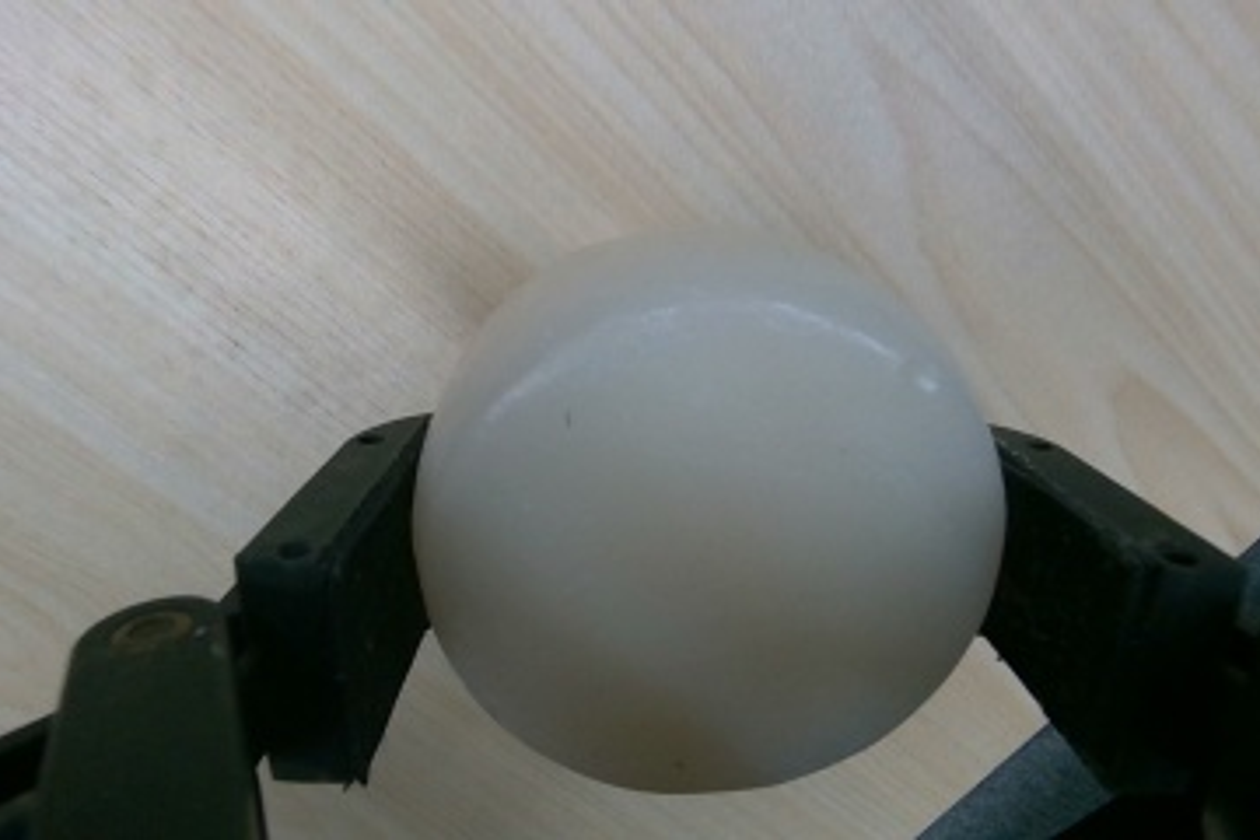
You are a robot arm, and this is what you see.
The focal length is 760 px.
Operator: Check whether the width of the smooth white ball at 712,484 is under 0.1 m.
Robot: yep
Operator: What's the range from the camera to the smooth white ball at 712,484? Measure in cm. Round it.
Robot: 7 cm or so.
